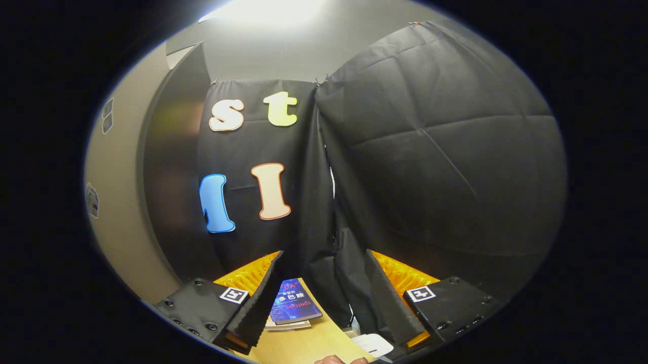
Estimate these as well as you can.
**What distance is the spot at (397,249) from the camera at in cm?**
52.4 cm

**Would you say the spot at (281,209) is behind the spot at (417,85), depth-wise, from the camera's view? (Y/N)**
Y

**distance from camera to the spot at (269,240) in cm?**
77.5 cm

